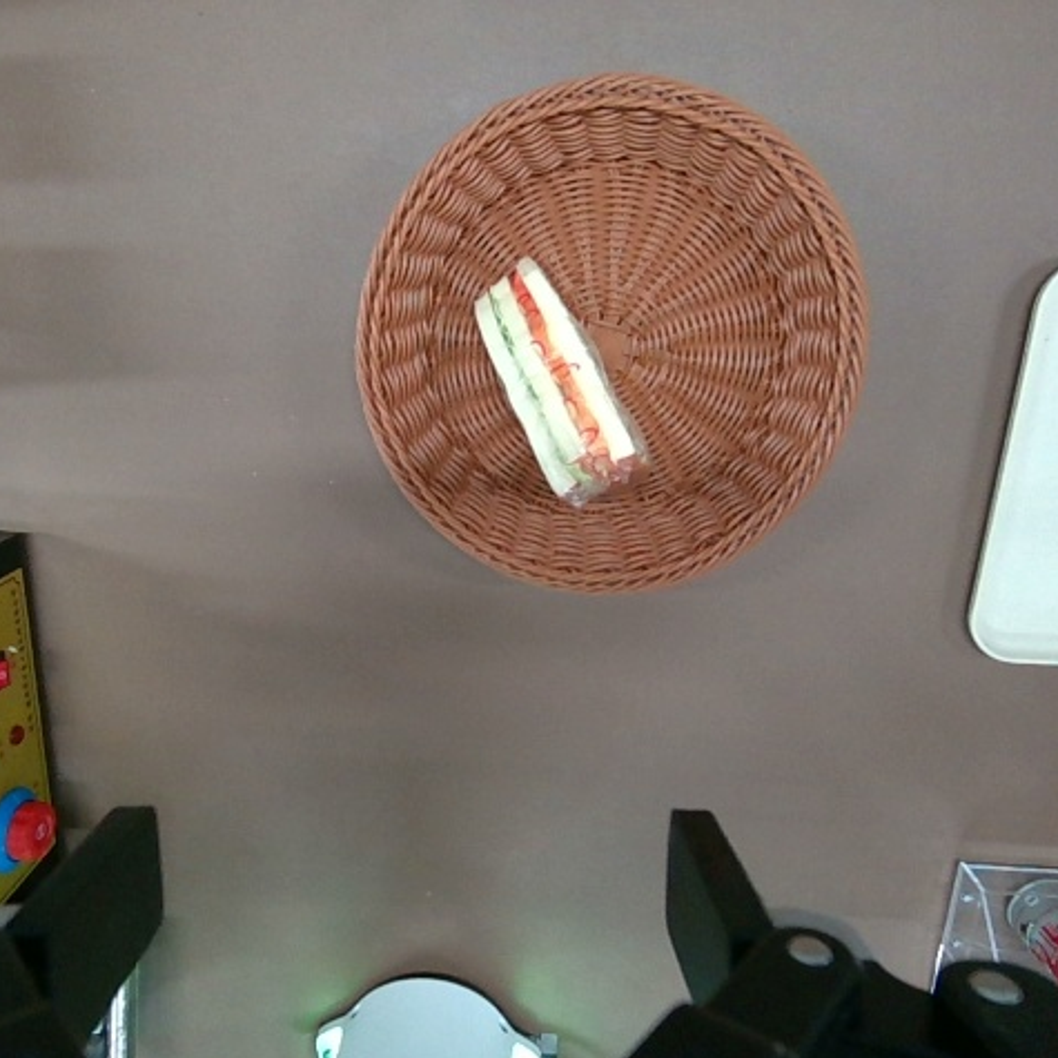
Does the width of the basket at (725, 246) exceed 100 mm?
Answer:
Yes.
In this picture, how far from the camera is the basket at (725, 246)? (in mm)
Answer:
518 mm.
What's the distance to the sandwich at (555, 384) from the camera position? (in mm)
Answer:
The depth is 469 mm.
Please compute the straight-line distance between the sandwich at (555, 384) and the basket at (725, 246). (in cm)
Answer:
Looks like 14.9 cm.
